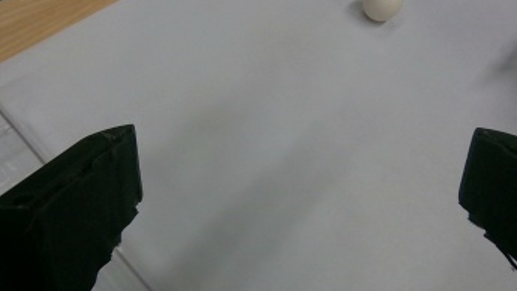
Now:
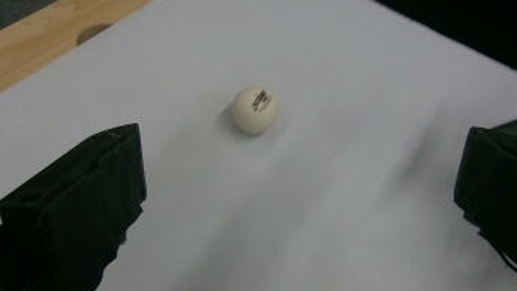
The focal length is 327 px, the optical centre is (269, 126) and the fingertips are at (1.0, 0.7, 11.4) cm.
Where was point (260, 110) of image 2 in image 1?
out of view
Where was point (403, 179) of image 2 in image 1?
[497, 74]
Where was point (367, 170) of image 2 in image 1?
[467, 64]
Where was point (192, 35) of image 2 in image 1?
out of view
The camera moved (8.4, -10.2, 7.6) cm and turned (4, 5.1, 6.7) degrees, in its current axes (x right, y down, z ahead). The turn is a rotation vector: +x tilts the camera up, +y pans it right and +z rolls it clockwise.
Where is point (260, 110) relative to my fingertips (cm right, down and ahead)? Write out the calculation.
Same point in image 1: out of view, so can't triangulate
Depth by eye ≈ 25.9 cm
Right of the camera = (x - centre x) * depth / focal length = (260 - 269) * 25.9 / 327 = -0.7 cm
Down from the camera = (y - centre y) * depth / focal length = (110 - 126) * 25.9 / 327 = -1.3 cm
Offset = (right, down, depth) - fingertips = (-0.7, -1.3, 25.9) - (1.0, 0.7, 11.4) = (-1.7, -2.0, 14.5) cm
Would closing now pinch that exact spot? no
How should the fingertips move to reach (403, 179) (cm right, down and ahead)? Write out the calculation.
Same point in image 1: (497, 74)
Lens distortion: small
With the camera's turn undone = (497, 74) rotated by (-4, -5.1, -6.7) degrees = (448, 76)
Parallax in y = 76 - 179 = -103 px
Pixels from centre = 76 - 126 = -50 px
Depth = (focal length * move down - pixels from centre * move ahead) / parallax = (327 * (-10.2) - (-50) * 7.6) / (-103) = (-3335.4 - (-380)) / (-103) = -2955.4 / (-103) = 28.7 cm
Right of the camera = (x - centre x) * depth / focal length = (403 - 269) * 28.7 / 327 = 11.8 cm
Down from the camera = (y - centre y) * depth / focal length = (179 - 126) * 28.7 / 327 = 4.7 cm
Offset = (right, down, depth) - fingertips = (11.8, 4.7, 28.7) - (1.0, 0.7, 11.4) = (10.8, 4.0, 17.3) cm
Would closing now pinch that exact spot? no
